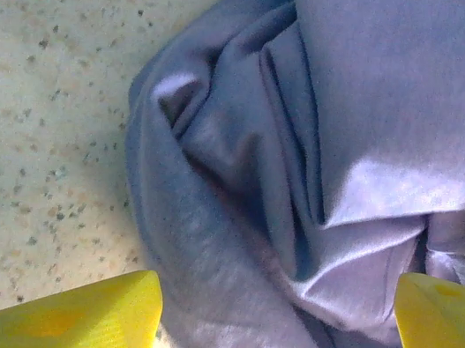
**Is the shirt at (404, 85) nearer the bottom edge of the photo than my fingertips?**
no

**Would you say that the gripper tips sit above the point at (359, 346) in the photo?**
yes

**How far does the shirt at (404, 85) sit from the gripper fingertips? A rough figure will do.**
0.07 m

